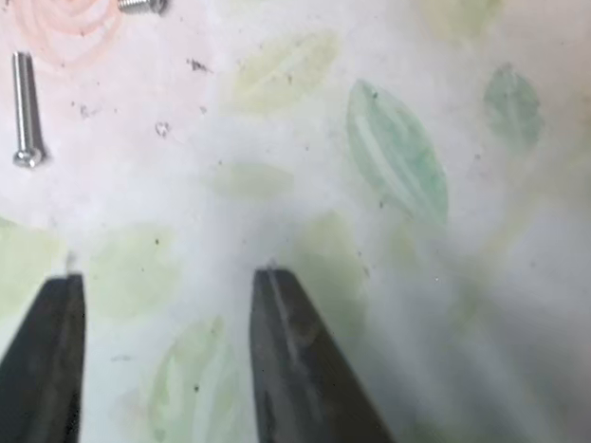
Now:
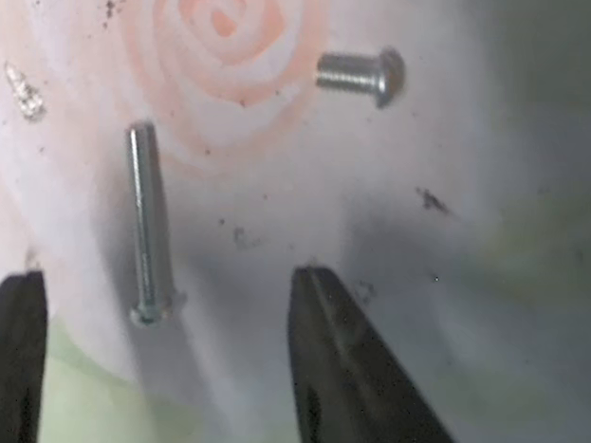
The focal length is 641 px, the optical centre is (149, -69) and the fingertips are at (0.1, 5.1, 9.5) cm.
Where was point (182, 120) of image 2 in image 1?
[48, 51]
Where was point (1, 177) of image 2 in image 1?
out of view
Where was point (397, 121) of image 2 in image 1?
[171, 25]
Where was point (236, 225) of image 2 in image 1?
[81, 104]
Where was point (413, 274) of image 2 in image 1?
[191, 111]
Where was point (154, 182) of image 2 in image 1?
[29, 82]
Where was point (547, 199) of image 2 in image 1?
[264, 50]
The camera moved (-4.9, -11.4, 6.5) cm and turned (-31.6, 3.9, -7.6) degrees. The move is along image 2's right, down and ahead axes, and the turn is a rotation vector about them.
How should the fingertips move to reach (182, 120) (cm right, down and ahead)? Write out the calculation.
Same point in image 1: (48, 51)
Lens distortion: small
Corrected for the turn = (48, 51) rotated by (31.6, -3.9, 7.6) degrees = (3, -334)
Parallax in y = -334 − 120 = -454 px
Pixels from centre = -334 − (-69) = -265 px
Depth = (focal length × move down − pixels from centre × move ahead) ÷ parallax = (641 × (-11.4) − (-265) × 6.5) ÷ (-454) = (-7307.4 − (-1722.5)) ÷ (-454) = -5584.9 ÷ (-454) = 12.3 cm
Right of the camera ≈ 0.6 cm
Down from the camera ≈ 3.4 cm
Offset = (right, down, depth) − fingertips = (0.6, 3.4, 12.3) − (0.1, 5.1, 9.5) = (0.5, -1.7, 2.8) cm
If I closed now, would that point be between the fingertips? no
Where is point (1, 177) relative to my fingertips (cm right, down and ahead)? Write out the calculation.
Same point in image 1: out of view, so can't triangulate
Depth ≈ 12.3 cm
Right of the camera ≈ -2.9 cm
Down from the camera ≈ 4.4 cm
Offset = (right, down, depth) − fingertips = (-2.9, 4.4, 12.3) − (0.1, 5.1, 9.5) = (-3.0, -0.7, 2.8) cm
If I closed now, would that point be between the fingertips? no
